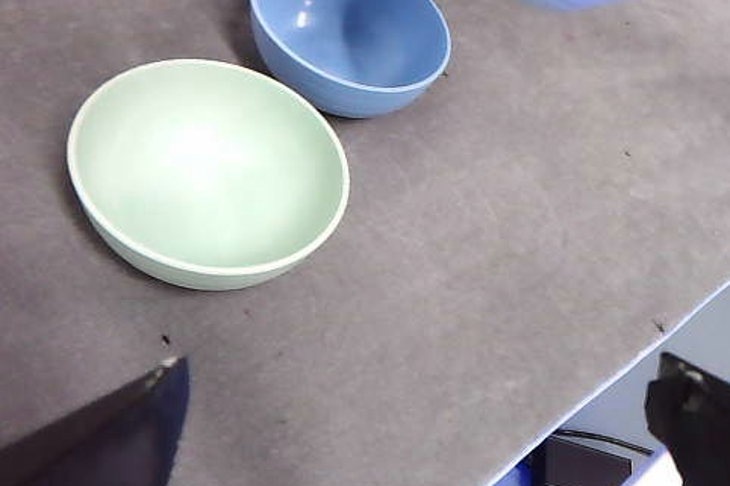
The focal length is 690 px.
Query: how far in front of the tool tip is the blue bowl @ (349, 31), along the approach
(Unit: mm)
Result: about 422 mm
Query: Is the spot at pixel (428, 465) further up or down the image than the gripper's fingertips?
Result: down
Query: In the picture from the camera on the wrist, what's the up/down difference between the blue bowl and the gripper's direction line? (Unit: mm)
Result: up 38 mm
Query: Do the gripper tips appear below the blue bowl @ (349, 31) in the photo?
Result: yes
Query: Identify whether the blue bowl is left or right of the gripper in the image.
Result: left
